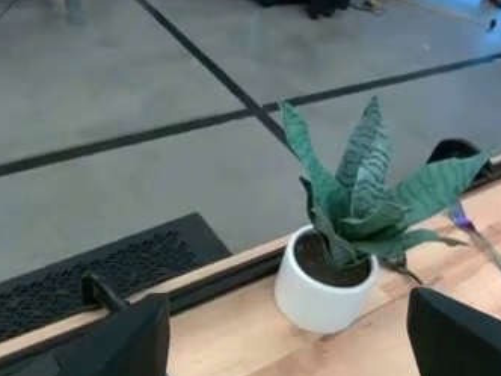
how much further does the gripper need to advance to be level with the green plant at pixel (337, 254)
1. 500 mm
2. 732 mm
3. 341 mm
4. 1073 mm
3

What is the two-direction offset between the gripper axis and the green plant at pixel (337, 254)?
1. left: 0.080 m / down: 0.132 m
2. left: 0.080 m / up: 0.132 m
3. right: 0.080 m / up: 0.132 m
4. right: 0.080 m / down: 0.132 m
4

